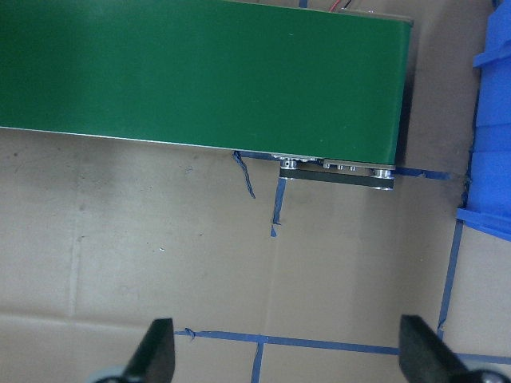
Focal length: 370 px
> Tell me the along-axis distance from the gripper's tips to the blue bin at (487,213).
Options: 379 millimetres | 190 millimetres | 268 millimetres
268 millimetres
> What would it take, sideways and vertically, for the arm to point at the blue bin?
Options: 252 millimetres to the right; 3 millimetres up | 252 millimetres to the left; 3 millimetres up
252 millimetres to the right; 3 millimetres up
